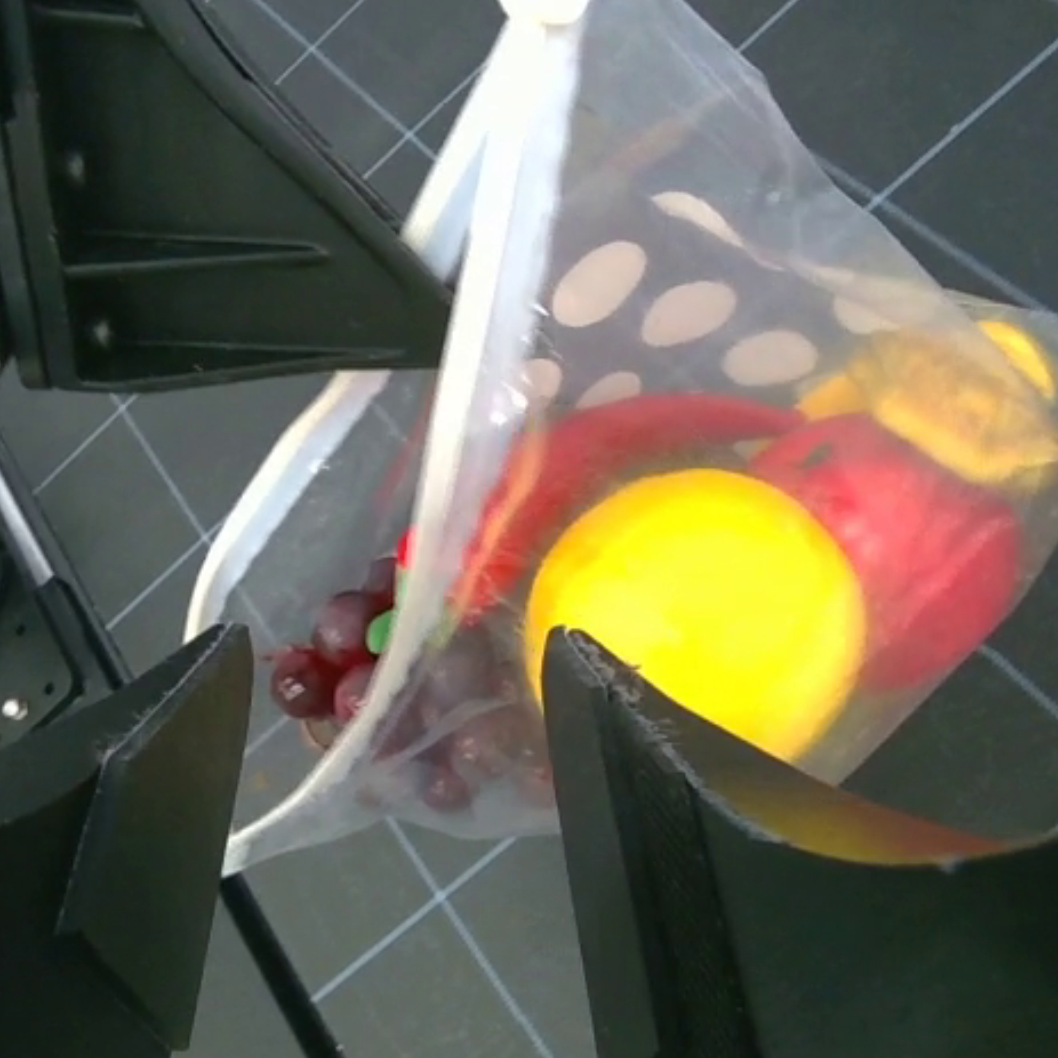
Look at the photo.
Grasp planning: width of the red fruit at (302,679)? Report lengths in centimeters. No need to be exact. 2 cm.
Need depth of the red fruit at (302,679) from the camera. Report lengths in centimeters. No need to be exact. 25 cm.
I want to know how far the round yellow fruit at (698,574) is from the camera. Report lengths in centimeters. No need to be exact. 20 cm.
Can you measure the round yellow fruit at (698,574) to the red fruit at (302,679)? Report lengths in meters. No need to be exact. 0.11 m.
